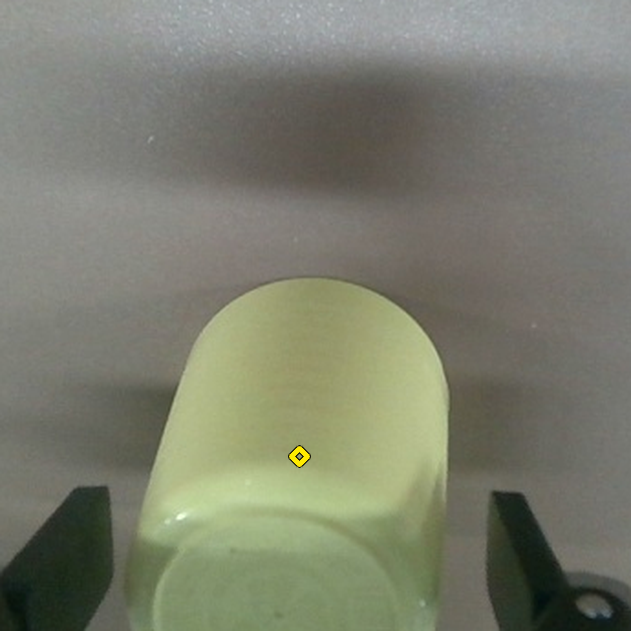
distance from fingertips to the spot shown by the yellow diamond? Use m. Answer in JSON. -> {"result_m": 0.048}
